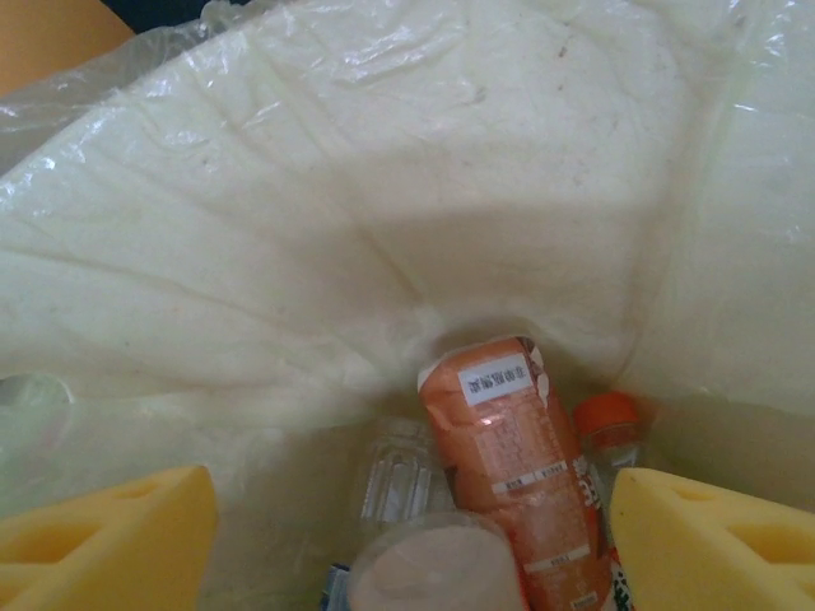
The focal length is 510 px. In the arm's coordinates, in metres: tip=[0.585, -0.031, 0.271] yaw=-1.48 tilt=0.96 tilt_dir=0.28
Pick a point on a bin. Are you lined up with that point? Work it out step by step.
Bin: pixel (318, 229)
Going straight down, the gripper lands at: (484, 528)
Error right in the picture ~ -0.034 m
Error up in the picture ~ 0.077 m
Picture right, in the arm's axes = (cos(yaw), sin(yaw)) = (cos(-1.48), sin(-1.48)) = (0.091, -0.996)
Picture up, in the arm's axes = (-sin(yaw), cos(yaw)) = (0.996, 0.091)
Move = error right * picture right + error up * picture up = -0.034 * (0.091, -0.996) + 0.077 * (0.996, 0.091) = (0.074, 0.041) m
Goal = tip + move = (0.585, -0.031) + (0.074, 0.041) = (0.659, 0.010) m
Length of the move = sqrt(0.074**2 + 0.041**2) = 0.085 m
Lined up (within 0.02 m)? 0.085 >= 0.02, so no
